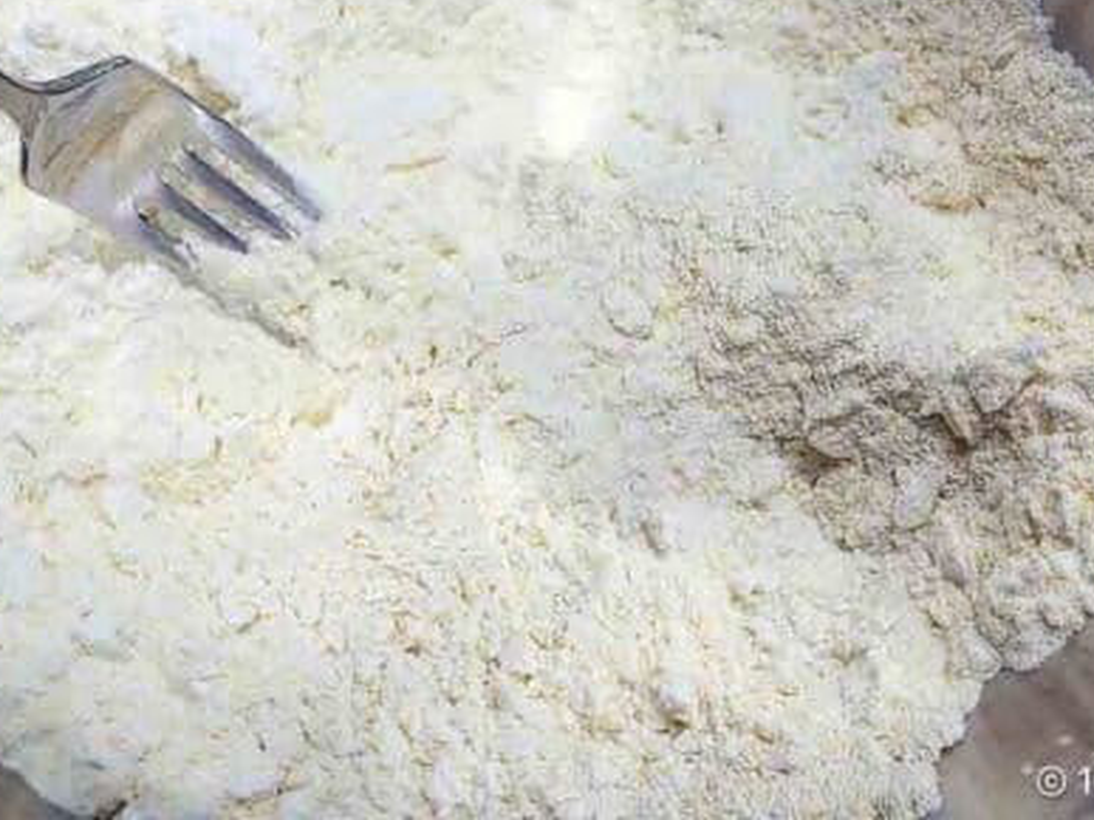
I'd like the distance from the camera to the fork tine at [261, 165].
About 0.480 m
